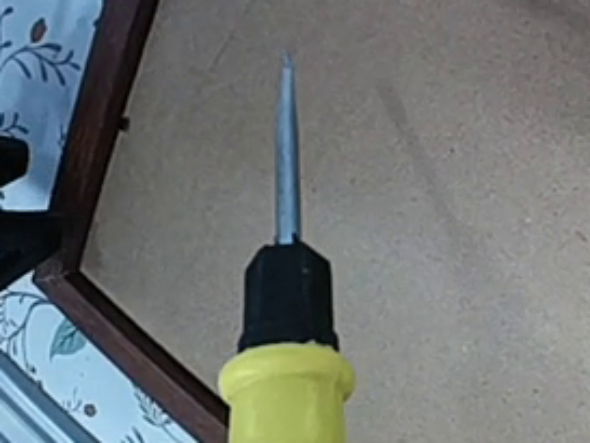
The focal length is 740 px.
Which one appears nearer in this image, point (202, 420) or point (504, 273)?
point (504, 273)

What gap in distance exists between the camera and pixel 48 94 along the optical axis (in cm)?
26.8

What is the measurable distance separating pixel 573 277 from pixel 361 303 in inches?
2.32

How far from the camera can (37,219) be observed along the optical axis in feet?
0.759

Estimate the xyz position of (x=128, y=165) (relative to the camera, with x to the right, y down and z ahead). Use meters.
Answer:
(-0.055, -0.018, 0.239)

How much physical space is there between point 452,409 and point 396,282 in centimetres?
3.8

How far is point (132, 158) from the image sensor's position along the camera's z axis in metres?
0.237

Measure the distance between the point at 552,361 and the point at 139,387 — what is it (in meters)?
0.144

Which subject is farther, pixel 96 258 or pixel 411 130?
pixel 96 258

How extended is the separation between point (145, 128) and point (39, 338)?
0.419ft

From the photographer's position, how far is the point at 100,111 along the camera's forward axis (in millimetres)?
235

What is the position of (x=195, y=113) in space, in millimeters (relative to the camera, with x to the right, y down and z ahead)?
(-30, -32, 218)

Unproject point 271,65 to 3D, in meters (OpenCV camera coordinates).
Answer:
(-0.007, -0.043, 0.199)

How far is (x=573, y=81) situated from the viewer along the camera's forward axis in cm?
15.5

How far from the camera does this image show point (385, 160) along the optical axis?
18.6 centimetres

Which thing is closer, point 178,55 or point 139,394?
point 178,55

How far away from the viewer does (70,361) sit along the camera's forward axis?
0.296m

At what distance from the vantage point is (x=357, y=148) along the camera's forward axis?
0.190 m

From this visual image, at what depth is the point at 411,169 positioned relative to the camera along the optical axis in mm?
183

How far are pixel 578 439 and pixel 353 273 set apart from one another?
2.94 inches

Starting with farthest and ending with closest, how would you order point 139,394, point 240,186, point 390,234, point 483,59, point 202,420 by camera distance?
point 139,394
point 202,420
point 240,186
point 390,234
point 483,59

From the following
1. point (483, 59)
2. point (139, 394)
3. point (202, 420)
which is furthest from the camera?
point (139, 394)

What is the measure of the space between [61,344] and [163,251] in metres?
0.091
